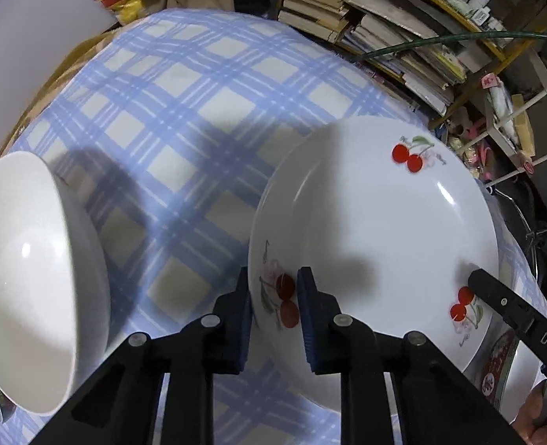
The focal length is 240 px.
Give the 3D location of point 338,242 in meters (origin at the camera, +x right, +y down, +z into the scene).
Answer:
(0.039, 0.012, 0.142)

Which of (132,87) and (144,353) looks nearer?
(144,353)

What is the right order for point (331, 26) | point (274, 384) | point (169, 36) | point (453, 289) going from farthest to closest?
1. point (331, 26)
2. point (169, 36)
3. point (453, 289)
4. point (274, 384)

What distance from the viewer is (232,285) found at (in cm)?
12.7

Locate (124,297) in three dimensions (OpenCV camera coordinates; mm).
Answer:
(-85, 44, 115)

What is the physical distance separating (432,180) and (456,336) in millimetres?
120

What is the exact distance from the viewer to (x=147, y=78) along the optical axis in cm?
14.6

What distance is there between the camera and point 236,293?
9.8 centimetres

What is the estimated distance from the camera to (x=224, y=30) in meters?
0.17

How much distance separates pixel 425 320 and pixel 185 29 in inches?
12.62

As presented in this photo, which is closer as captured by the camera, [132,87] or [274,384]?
[274,384]

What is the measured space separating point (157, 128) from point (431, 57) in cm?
76.2

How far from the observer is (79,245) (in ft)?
0.23

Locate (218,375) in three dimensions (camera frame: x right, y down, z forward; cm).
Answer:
(-3.1, 8.6, 11.4)

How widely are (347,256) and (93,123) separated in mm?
202

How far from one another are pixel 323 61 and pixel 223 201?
0.512 feet

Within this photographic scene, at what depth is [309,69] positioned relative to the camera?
0.17 m

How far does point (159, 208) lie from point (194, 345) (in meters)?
0.09

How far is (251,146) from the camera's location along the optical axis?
0.14 meters

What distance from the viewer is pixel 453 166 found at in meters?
0.14

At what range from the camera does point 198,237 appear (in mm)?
130

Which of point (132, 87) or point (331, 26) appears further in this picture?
point (331, 26)

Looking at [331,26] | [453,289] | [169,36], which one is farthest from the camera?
[331,26]
